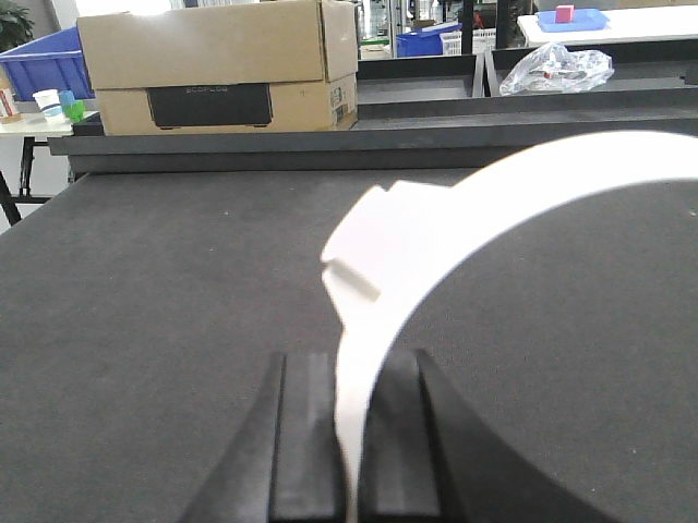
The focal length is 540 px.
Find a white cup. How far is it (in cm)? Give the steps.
Pixel: (47, 98)
Edges: (44, 91), (53, 121)
Apparent span = sqrt((53 - 44)^2 + (121 - 91)^2) = 31 px
Physical span ≈ 8.8 cm
Distance from the camera = focal length * physical span / apparent span = 540 * 8.8 / 31 = 153.3 cm
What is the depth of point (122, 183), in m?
1.082
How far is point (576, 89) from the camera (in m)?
1.514
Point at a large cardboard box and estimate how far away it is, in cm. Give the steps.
Pixel: (267, 65)
Edges: (88, 73), (357, 63)
Apparent span = sqrt((357 - 88)^2 + (73 - 63)^2) = 269 px
Physical span ≈ 52.3 cm
Distance from the camera = focal length * physical span / apparent span = 540 * 52.3 / 269 = 105.0 cm
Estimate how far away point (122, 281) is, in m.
0.755
